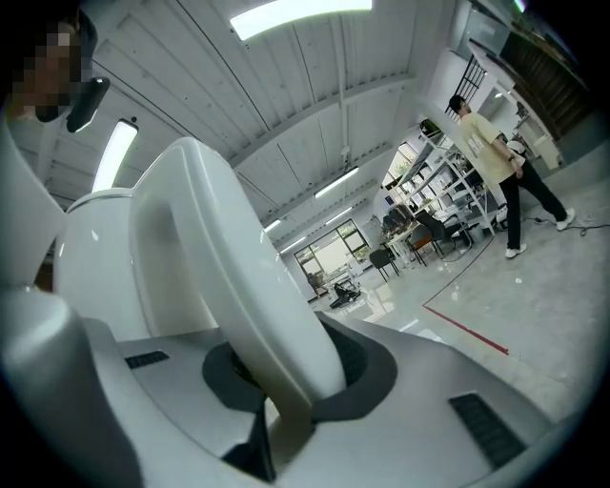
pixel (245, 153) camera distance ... 1.68m
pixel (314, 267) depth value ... 5.09m
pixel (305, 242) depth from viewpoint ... 5.23m
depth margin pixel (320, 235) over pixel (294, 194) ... 1.72m
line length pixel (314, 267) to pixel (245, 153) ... 4.14m
